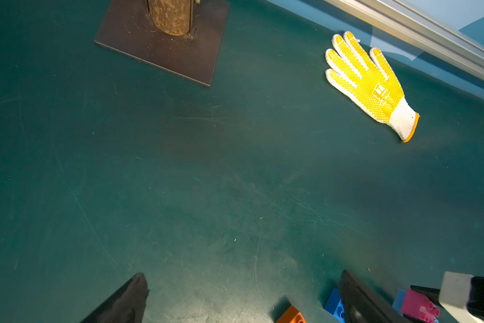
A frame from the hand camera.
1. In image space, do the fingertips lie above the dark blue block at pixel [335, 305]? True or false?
true
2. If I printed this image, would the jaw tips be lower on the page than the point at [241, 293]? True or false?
false
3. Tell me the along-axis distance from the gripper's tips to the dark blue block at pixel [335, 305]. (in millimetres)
approx. 83 millimetres
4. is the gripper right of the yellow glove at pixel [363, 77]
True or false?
false
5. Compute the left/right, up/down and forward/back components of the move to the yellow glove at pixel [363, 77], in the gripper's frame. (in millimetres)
right by 224 millimetres, up by 55 millimetres and forward by 321 millimetres
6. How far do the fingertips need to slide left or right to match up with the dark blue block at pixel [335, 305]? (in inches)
right by 4.8 inches
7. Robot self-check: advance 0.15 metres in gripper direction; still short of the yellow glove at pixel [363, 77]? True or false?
true
